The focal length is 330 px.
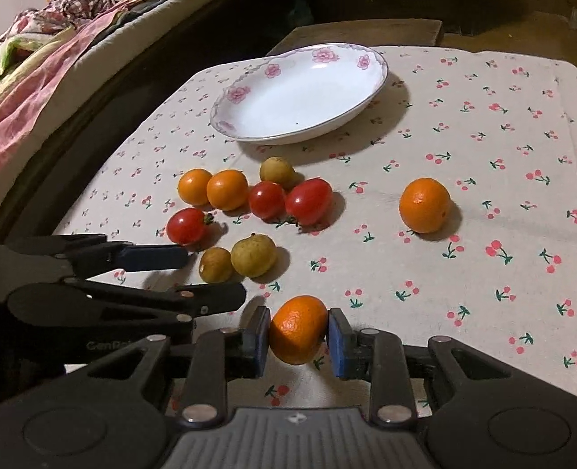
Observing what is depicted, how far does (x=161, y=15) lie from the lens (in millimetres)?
504

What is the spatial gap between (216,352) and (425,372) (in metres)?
0.060

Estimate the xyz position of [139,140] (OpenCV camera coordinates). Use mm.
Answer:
(-217, -136, 434)

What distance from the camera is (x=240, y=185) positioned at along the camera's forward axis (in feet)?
0.865

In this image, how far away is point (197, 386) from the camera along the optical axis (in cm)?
6.6

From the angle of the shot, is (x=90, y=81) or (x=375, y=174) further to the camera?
(x=90, y=81)

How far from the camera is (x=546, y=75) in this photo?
0.244 metres

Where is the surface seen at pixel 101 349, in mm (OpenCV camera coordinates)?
(-82, 50, 122)

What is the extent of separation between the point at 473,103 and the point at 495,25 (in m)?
1.031

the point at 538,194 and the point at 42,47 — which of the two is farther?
the point at 42,47

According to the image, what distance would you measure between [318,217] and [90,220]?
0.297m

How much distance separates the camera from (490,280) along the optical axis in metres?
0.171

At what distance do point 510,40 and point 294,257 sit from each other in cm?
111.2

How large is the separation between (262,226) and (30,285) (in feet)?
0.567

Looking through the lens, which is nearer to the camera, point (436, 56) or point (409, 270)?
point (409, 270)

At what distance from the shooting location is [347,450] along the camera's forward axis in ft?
0.154

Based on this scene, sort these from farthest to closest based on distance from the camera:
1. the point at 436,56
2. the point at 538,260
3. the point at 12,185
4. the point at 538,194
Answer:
the point at 12,185 → the point at 436,56 → the point at 538,194 → the point at 538,260

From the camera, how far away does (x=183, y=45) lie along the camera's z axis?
1.885 ft

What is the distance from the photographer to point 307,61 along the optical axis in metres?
0.367

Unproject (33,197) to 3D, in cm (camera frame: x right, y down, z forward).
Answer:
(-36.1, -5.4, 36.6)

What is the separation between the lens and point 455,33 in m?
0.859

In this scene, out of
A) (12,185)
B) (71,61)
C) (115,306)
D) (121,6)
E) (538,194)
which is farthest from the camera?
(121,6)

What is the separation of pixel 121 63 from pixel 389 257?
53.8 cm
